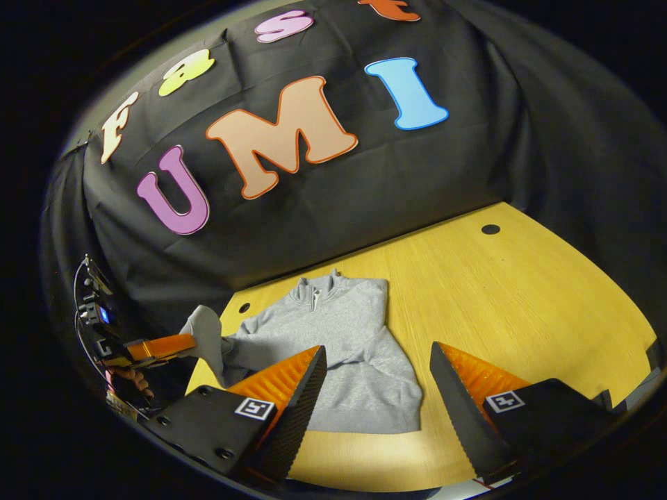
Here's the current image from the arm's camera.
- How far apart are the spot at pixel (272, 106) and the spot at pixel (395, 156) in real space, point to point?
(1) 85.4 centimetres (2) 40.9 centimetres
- 2
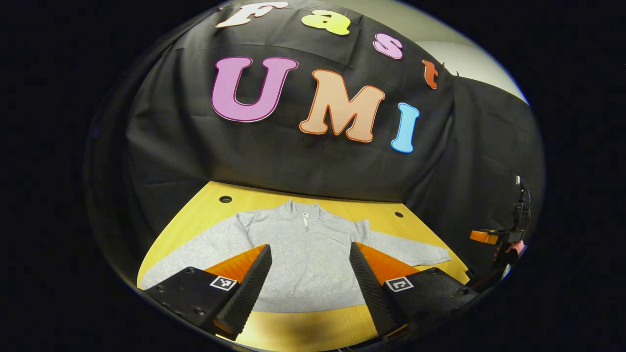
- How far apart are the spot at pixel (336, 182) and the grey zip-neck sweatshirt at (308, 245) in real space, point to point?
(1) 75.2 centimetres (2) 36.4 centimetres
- 2
